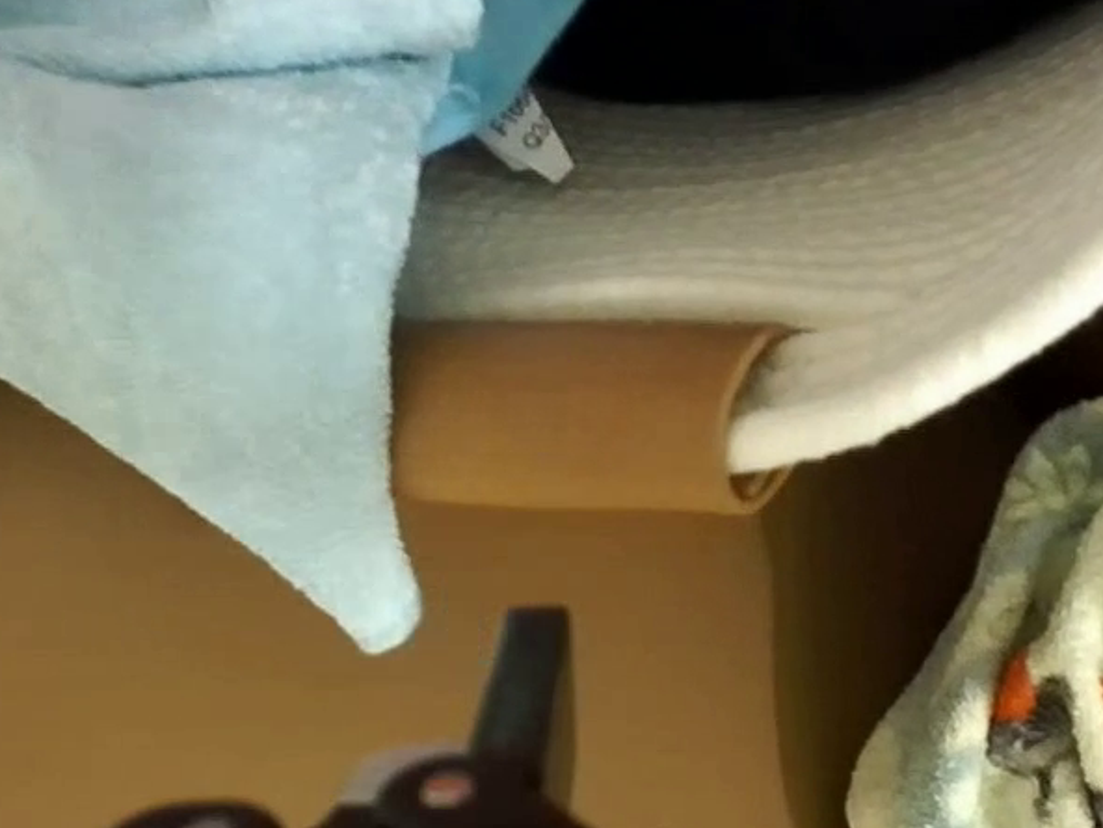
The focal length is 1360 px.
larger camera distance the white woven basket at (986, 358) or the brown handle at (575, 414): The brown handle.
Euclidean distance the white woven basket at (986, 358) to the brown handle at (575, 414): 7.1 cm.
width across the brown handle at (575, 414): 3.4 cm.
